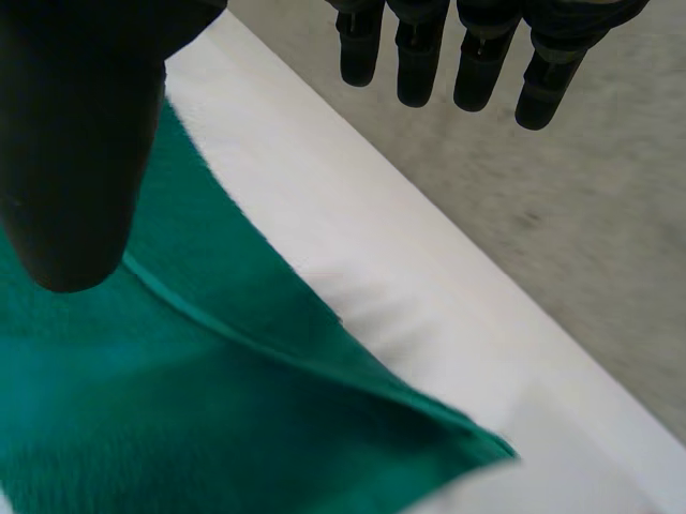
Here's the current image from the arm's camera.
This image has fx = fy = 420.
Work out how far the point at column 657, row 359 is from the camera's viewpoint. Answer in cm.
Around 47.8 cm

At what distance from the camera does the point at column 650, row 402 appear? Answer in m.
Around 0.489 m

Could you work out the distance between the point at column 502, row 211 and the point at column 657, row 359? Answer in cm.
Around 24.4 cm

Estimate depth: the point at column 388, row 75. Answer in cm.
Around 62.7 cm

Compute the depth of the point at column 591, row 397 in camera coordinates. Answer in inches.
Around 16.9 in

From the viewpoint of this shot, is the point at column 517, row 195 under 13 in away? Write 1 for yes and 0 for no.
0

